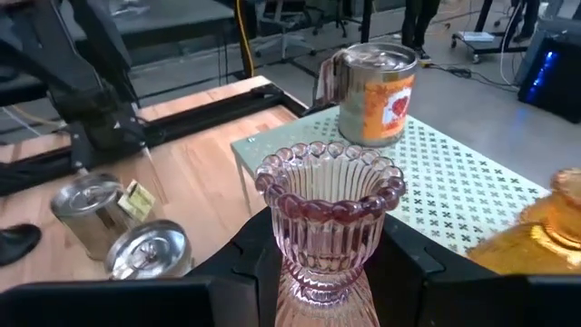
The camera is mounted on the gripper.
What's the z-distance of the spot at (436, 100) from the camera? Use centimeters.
239.4 centimeters
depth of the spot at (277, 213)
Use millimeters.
75 millimeters
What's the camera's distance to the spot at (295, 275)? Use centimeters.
8.6 centimeters
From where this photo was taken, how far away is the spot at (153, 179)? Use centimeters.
50.8 centimeters
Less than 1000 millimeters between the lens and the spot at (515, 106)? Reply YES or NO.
NO
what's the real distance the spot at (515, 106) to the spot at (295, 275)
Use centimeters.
279.6 centimeters
